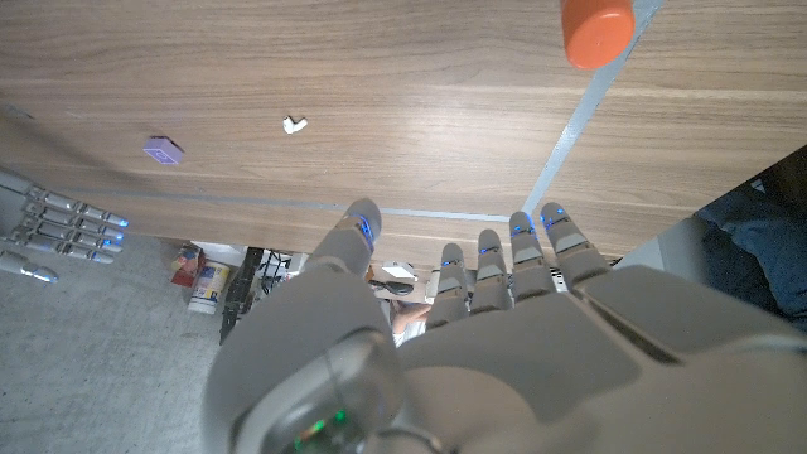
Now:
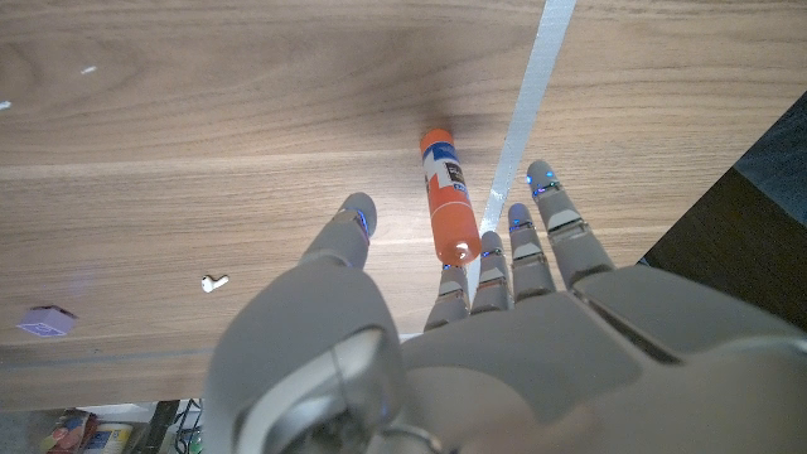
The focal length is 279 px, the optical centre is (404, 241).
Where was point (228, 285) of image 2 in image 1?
[306, 131]
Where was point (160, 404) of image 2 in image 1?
[249, 249]
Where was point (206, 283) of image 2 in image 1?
[287, 124]
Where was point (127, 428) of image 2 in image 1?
[226, 268]
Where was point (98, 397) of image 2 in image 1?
[206, 234]
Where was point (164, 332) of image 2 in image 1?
[251, 177]
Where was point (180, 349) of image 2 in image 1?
[265, 198]
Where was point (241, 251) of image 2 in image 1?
[320, 88]
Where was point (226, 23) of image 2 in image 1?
out of view
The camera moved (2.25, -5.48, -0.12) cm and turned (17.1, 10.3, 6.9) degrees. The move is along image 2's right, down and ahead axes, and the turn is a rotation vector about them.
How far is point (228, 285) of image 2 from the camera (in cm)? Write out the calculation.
Match in image 1: (306, 131)
Lens distortion: small, but non-square pixels can throw off triangulation
Estimated depth: about 35.3 cm
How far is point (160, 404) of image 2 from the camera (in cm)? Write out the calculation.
Match in image 1: (249, 249)
Lens distortion: small, but non-square pixels can throw off triangulation
Estimated depth: about 71.8 cm
